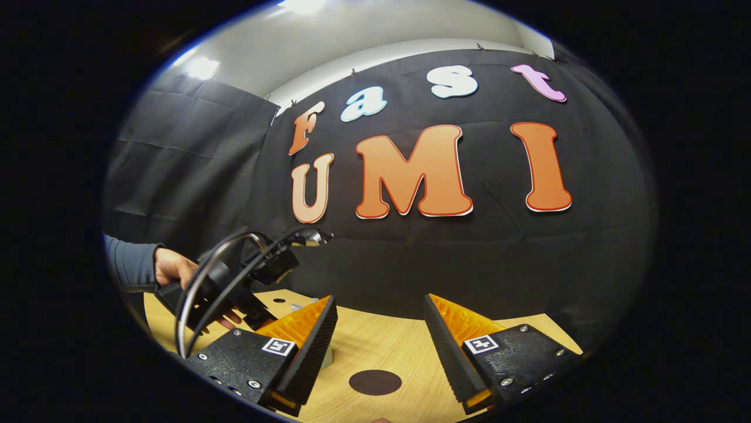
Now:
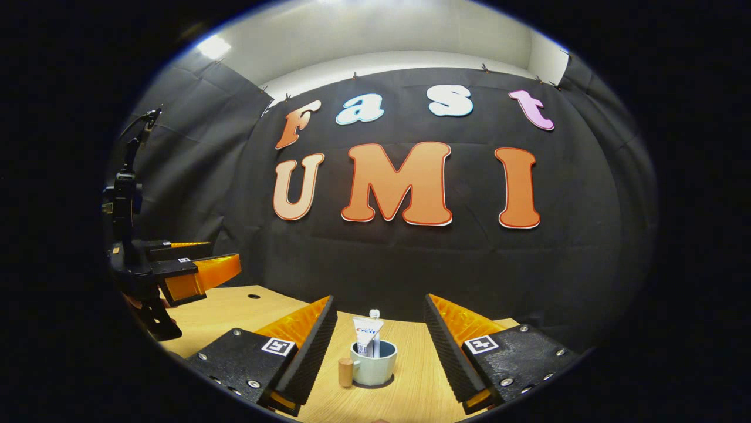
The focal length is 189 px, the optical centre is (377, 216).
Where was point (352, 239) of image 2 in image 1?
[370, 237]
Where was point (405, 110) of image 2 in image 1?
[407, 98]
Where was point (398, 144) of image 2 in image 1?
[405, 133]
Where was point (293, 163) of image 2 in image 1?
[306, 166]
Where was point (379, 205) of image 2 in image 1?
[392, 199]
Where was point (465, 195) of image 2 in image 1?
[485, 178]
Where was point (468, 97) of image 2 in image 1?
[470, 76]
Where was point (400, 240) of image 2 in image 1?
[419, 235]
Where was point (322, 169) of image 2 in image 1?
[333, 169]
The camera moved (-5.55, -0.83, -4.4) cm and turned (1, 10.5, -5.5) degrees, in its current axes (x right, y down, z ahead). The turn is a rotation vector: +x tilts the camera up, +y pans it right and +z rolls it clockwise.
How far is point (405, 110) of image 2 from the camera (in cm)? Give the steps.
Match in image 1: (407, 98)
Lens distortion: too large to triangulate
Estimated depth ≈ 64.2 cm
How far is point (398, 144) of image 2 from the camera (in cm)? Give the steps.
Match in image 1: (405, 133)
Lens distortion: too large to triangulate
Estimated depth ≈ 61.9 cm
